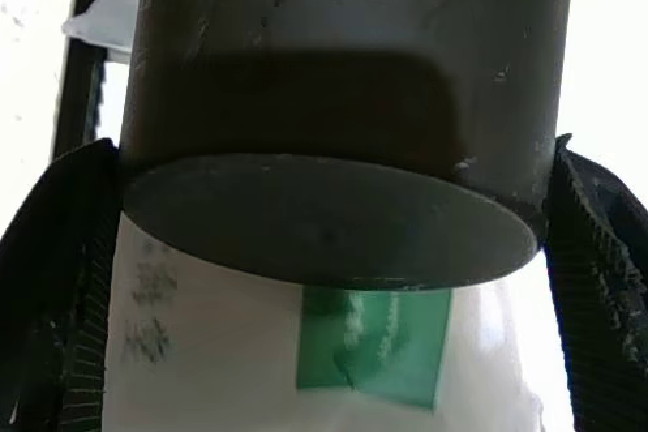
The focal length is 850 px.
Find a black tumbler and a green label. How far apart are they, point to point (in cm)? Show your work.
Black tumbler: at (339, 128), depth ≈ 9.4 cm
Green label: at (373, 333), depth ≈ 16.5 cm
Gap across the image ≈ 3.5 cm
Depth gap = 16.5 - 9.4 = 7.1 cm
Straight-line distance = √(gap across the image² + depth gap²) = √(3.5² + 7.1²) = 7.9 cm
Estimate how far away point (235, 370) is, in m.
0.167
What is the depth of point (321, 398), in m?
0.164
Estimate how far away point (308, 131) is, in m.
0.095
